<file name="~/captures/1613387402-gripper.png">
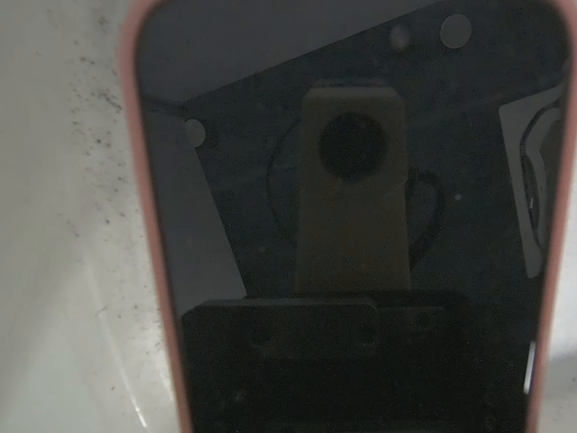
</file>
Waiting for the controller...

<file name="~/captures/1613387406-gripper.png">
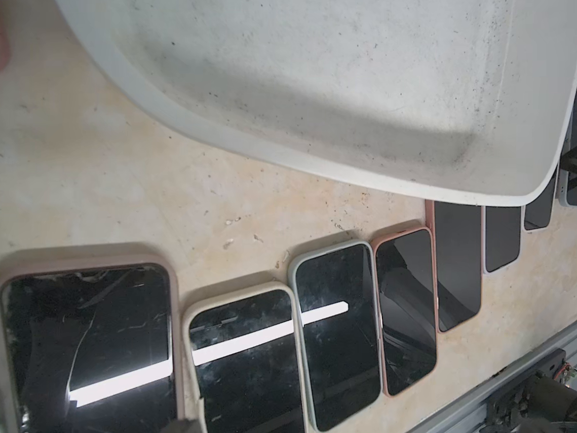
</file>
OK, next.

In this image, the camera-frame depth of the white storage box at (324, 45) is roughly 23.9 cm.
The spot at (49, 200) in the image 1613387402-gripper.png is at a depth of 14.7 cm.
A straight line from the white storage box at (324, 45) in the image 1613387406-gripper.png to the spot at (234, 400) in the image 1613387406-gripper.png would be 23.9 cm long.
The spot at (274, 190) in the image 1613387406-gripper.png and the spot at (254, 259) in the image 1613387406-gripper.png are 4.7 cm apart.
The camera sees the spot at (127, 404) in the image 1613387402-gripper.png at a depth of 16.9 cm.
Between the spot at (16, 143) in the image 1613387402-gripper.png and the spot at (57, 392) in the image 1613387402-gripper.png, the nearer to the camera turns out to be the spot at (16, 143) in the image 1613387402-gripper.png.
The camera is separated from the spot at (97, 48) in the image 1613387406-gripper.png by 12.8 cm.
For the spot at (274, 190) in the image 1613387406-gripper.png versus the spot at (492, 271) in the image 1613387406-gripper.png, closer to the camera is the spot at (274, 190) in the image 1613387406-gripper.png.
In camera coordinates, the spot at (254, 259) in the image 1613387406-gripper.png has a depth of 24.2 cm.
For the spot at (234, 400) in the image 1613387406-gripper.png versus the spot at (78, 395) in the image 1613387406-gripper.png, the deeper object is the spot at (234, 400) in the image 1613387406-gripper.png.
